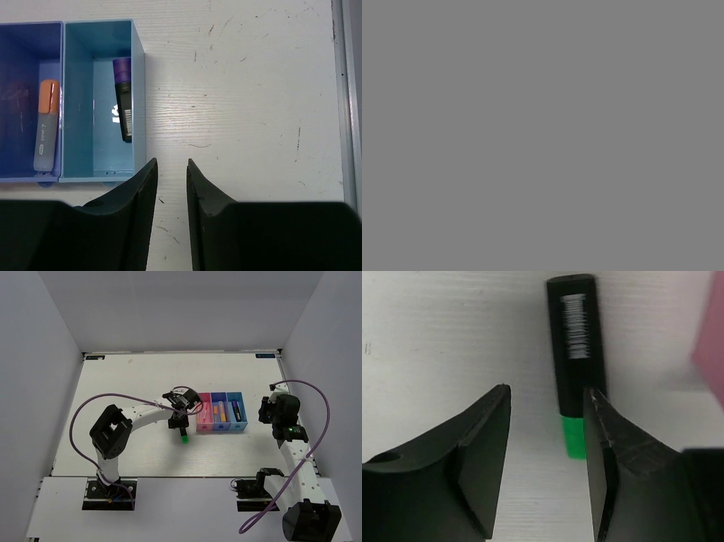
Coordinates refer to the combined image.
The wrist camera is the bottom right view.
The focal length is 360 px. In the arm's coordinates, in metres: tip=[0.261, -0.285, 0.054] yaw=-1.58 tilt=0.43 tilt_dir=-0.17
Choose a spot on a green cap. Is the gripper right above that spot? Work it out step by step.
Green cap: at (573, 438)
Spot straight below the gripper: (543, 351)
Gap right in the image ≈ 0.015 m
Gap up in the image ≈ -0.049 m
Image right, in the arm's axes = (cos(yaw), sin(yaw)) = (cos(-1.58), sin(-1.58)) = (-0.009, -1.000)
Image up, in the arm's axes = (-sin(yaw), cos(yaw)) = (1.000, -0.009)
Move = gap right · image right + gap up · image up = 0.015 · (-0.009, -1.000) + (-0.049) · (1.000, -0.009) = (-0.049, -0.015) m
Target = tip + move = (0.261, -0.285) + (-0.049, -0.015) = (0.212, -0.300) m
Distance to move = √((-0.049)² + (-0.015)²) = 0.051 m
Lined up (within 0.02 m)? 0.051 ≥ 0.02, so no
